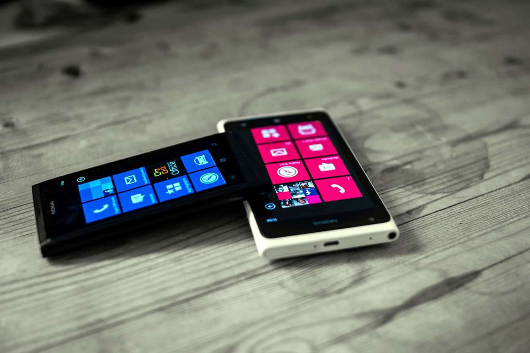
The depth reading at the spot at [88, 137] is 43.7 cm.
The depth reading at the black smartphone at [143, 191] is 36.4 cm.
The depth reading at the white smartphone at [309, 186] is 37.8 cm.
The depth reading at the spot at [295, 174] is 38.6 cm.
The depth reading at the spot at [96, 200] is 36.1 cm.
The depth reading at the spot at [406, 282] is 35.3 cm.
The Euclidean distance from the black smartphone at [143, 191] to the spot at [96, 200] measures 2.3 cm.
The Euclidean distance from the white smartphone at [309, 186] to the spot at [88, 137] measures 14.3 cm.
